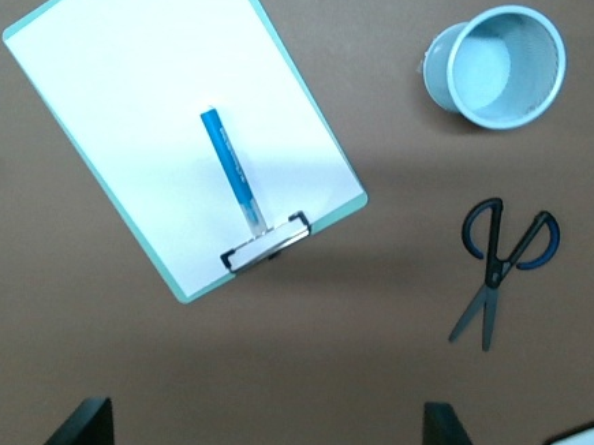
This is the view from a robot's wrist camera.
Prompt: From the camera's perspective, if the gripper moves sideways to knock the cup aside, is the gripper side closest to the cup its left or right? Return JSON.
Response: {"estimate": "right"}

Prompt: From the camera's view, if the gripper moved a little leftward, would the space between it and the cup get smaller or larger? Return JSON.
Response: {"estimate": "larger"}

